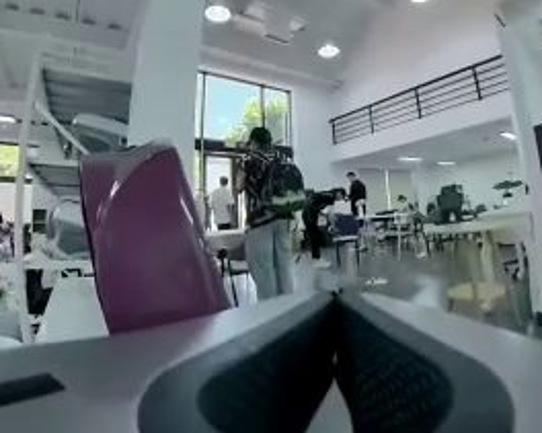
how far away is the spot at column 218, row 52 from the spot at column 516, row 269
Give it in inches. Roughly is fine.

Close to 284 inches.

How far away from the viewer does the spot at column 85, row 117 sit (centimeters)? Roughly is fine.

140 centimeters from the camera.

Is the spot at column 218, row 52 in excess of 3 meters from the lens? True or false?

True

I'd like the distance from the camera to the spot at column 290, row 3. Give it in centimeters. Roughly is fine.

615 centimeters from the camera.

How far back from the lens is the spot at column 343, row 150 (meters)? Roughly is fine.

Somewhere near 7.81 meters.

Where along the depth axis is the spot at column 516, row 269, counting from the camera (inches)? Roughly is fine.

Approximately 109 inches.

